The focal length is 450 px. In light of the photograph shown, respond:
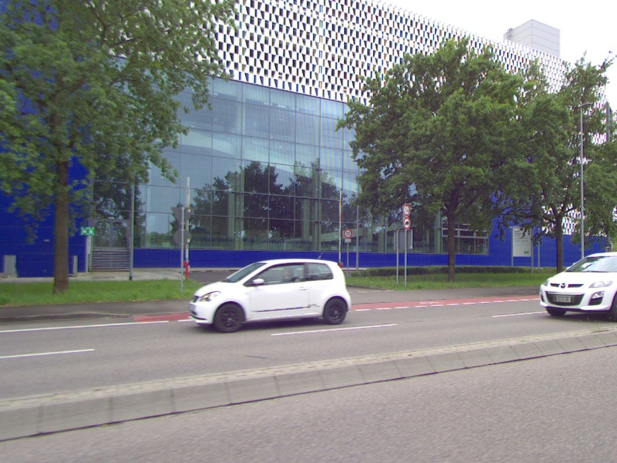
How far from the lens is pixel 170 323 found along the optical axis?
1026 centimetres

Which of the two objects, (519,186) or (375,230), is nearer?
(519,186)

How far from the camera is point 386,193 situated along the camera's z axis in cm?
2425

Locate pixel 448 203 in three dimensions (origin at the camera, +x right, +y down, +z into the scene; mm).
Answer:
(8496, -1646, 26356)

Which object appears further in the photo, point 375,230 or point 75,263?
point 375,230

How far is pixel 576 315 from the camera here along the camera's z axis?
33.9 ft

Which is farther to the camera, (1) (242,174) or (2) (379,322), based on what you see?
(1) (242,174)

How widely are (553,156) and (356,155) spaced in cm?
1170

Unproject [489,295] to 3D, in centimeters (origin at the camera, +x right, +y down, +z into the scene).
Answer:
(715, 242, 1696)

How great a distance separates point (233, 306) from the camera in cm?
957

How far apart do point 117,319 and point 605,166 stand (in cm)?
2969

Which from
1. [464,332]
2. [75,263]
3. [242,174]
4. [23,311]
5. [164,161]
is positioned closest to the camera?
[464,332]

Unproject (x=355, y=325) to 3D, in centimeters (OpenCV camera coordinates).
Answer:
(99, 190, 935)

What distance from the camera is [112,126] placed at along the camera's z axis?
17528 mm

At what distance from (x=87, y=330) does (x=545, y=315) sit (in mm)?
10165

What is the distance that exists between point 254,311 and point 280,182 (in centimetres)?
5102

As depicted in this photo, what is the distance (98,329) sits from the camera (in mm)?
9583

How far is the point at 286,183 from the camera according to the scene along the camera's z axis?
66.1 m

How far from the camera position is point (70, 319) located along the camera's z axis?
11561mm

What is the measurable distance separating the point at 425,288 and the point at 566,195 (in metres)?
17.6

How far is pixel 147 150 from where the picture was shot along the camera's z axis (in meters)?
18.7

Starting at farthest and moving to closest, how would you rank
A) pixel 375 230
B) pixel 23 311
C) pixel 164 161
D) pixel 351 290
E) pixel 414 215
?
pixel 375 230 > pixel 414 215 > pixel 164 161 > pixel 23 311 > pixel 351 290

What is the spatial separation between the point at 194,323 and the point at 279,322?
1965 millimetres
